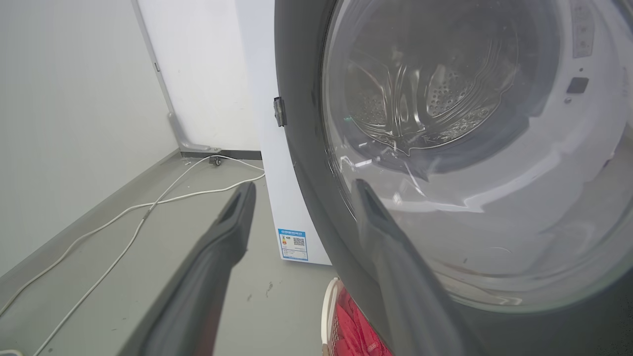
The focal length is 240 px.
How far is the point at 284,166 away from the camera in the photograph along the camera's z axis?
0.489 m

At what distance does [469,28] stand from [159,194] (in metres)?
1.155

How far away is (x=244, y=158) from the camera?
1240 mm

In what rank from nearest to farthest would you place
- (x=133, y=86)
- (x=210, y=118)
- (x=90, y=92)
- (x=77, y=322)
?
(x=77, y=322)
(x=90, y=92)
(x=133, y=86)
(x=210, y=118)

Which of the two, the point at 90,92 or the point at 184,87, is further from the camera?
the point at 184,87

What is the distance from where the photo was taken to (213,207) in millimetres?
926

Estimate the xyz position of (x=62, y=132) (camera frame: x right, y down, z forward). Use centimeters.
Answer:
(-78.8, -12.7, 72.3)

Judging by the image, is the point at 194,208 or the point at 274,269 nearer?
the point at 274,269

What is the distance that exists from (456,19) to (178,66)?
109.2cm

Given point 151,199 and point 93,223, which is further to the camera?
point 151,199

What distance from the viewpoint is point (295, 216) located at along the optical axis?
1.841 ft

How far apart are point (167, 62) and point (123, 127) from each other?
1.113 feet

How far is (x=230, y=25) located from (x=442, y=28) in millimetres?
837

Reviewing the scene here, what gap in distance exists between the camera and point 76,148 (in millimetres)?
769

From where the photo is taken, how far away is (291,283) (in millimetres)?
631

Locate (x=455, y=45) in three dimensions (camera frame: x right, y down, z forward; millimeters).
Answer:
(214, -193, 360)

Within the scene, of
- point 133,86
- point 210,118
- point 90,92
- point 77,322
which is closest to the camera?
point 77,322

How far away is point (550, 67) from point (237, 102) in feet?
3.385

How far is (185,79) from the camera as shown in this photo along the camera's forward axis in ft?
3.510

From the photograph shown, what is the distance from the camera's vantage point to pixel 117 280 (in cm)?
67.7

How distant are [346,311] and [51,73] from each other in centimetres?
103.3

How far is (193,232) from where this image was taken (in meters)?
0.820

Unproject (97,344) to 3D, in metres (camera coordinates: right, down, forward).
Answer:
(-0.503, 0.399, 0.530)
